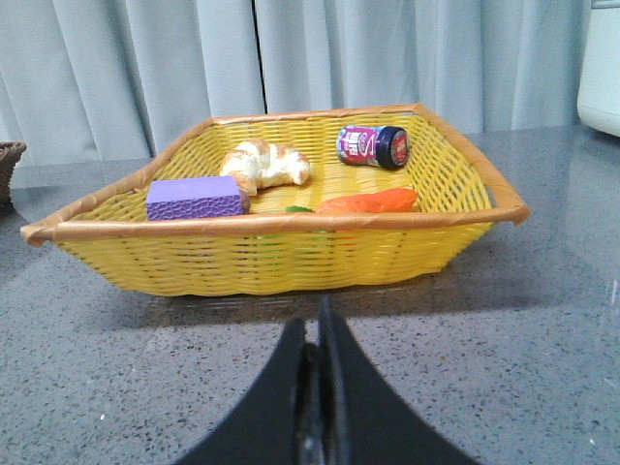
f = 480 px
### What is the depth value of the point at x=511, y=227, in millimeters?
about 406 millimeters

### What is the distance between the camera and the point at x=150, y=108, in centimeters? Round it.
about 75 centimeters

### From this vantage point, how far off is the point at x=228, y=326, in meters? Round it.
about 0.30 meters

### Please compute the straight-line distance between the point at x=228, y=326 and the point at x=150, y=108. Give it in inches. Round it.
about 22 inches

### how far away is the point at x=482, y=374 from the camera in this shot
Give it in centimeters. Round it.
about 24 centimeters

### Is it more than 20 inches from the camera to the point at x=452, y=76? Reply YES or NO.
YES

